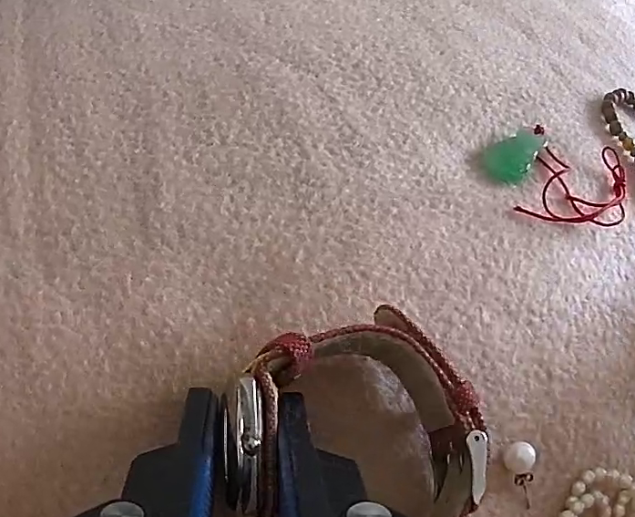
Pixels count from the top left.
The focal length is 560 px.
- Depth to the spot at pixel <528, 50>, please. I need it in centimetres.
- 23.9cm
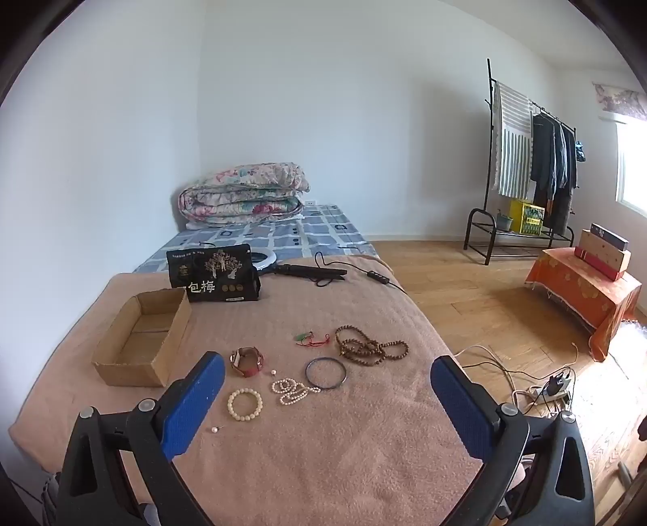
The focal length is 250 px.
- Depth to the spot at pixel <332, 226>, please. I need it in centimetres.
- 128.5cm
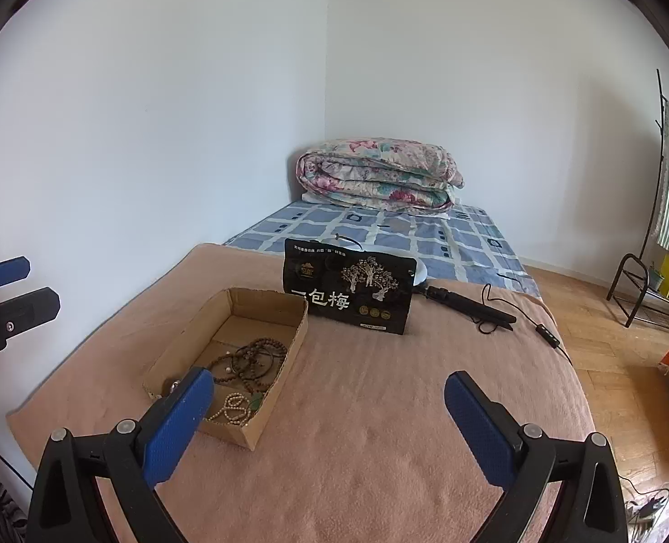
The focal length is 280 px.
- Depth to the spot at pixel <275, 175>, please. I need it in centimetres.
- 114.7cm
